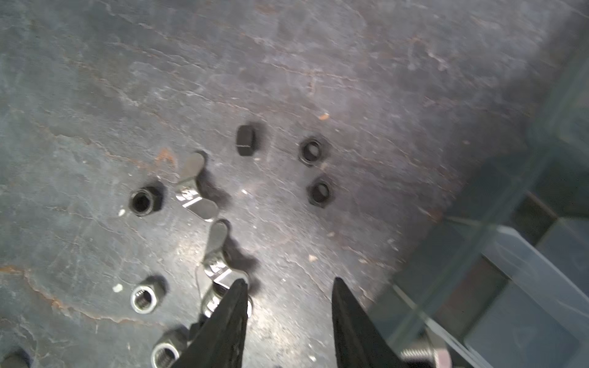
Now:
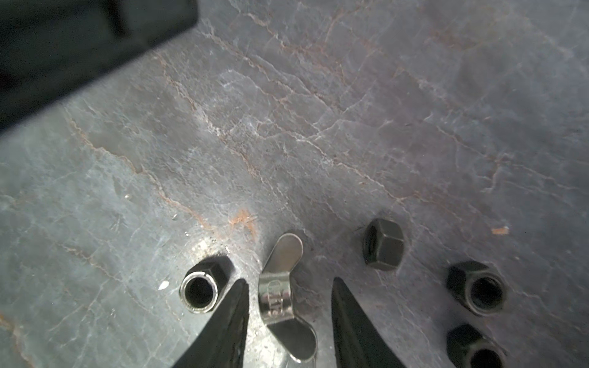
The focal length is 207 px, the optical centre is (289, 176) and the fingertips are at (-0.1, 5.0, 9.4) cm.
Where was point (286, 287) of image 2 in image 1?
[192, 183]
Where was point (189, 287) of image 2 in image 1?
[132, 202]
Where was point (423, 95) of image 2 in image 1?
[260, 47]
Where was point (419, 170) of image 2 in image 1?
[267, 93]
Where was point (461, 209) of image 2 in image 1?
[297, 110]
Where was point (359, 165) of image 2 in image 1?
[229, 100]
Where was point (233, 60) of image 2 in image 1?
[136, 55]
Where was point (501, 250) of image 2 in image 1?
[326, 128]
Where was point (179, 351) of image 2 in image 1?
[141, 251]
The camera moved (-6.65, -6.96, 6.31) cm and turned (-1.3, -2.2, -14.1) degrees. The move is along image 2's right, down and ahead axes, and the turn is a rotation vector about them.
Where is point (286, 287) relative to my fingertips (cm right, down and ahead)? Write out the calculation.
Match in image 1: (192, 183)
Lens distortion: small
Corrected for the turn = (192, 183) rotated by (1.3, 2.2, 14.1) degrees = (203, 156)
Shift in y = 156 - 287 = -131 px
Pixels from centre = 156 - 176 = -20 px
Depth = (focal length × move down - pixels from centre × move ahead) / shift = (207 × (-6.96) - (-20) × 6.31) / (-131) = (-1440.72 - (-126.2)) / (-131) = -1314.52 / (-131) = 10.0 cm
Right of the camera ≈ -0.2 cm
Down from the camera ≈ 5.0 cm
Offset = (right, down, depth) - fingertips = (-0.2, 5.0, 10.0) - (-0.1, 5.0, 9.4) = (-0.1, 0.0, 0.6) cm
Would closing now pinch that exact spot? maybe
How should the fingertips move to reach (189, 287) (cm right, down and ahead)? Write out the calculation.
Match in image 1: (132, 202)
Lens distortion: small
Corrected for the turn = (132, 202) rotated by (1.3, 2.2, 14.1) degrees = (143, 160)
Shift in y = 160 - 287 = -127 px
Pixels from centre = 160 - 176 = -16 px
Depth = (focal length × move down - pixels from centre × move ahead) / shift = (207 × (-6.96) - (-16) × 6.31) / (-127) = (-1440.72 - (-100.96)) / (-127) = -1339.76 / (-127) = 10.5 cm
Right of the camera ≈ -5.2 cm
Down from the camera ≈ 5.3 cm
Offset = (right, down, depth) - fingertips = (-5.2, 5.3, 10.5) - (-0.1, 5.0, 9.4) = (-5.1, 0.3, 1.1) cm
Would closing now pinch that exact spot? no
